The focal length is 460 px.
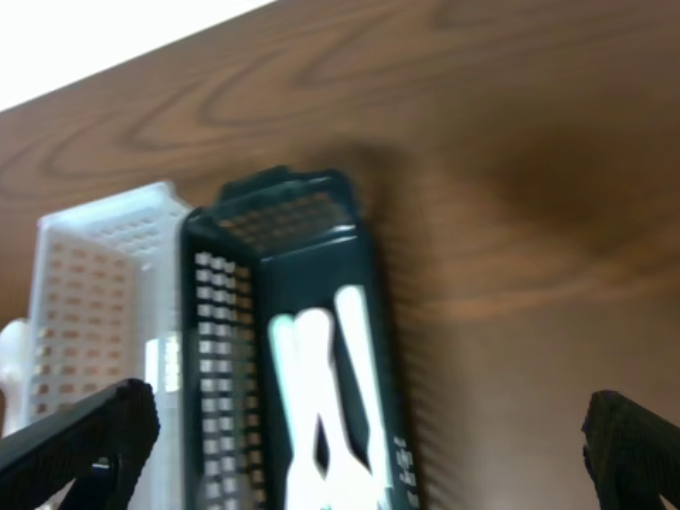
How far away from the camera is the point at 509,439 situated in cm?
28.4

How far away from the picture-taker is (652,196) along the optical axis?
0.288 m

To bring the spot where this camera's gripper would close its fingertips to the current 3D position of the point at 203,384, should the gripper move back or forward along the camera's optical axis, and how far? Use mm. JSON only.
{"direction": "forward", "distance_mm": 198}

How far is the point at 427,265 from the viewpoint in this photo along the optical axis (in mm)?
333

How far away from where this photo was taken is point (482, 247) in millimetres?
321

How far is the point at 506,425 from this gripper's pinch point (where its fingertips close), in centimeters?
22.9

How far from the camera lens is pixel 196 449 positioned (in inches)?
10.80

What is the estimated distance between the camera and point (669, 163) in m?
0.289

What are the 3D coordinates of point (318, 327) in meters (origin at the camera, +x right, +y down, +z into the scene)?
(-0.015, 0.052, 0.333)

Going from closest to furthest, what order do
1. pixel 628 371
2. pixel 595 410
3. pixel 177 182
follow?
pixel 595 410 → pixel 628 371 → pixel 177 182

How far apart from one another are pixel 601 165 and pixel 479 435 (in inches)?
7.88

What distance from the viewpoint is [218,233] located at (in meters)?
0.326

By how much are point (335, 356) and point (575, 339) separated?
6.36 inches

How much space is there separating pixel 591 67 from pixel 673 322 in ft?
0.620

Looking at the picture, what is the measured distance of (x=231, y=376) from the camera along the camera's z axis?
318 millimetres

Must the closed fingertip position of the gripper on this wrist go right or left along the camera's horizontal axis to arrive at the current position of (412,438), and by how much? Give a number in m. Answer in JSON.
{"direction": "right", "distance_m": 0.044}

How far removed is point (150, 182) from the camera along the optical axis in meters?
0.454

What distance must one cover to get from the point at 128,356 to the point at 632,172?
414mm

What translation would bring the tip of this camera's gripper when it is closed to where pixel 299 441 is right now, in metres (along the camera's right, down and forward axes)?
(-0.033, 0.094, 0.223)

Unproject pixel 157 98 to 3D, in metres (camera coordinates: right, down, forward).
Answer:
(-0.186, -0.161, 0.481)

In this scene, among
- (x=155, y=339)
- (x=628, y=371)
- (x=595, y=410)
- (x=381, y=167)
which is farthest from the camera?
(x=155, y=339)

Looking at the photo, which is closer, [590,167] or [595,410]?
[595,410]

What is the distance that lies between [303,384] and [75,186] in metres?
0.340

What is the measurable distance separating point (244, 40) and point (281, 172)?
0.784 ft

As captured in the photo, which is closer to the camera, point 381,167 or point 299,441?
point 299,441

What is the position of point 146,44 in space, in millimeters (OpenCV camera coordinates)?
(-206, -225, 501)

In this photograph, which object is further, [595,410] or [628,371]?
[628,371]
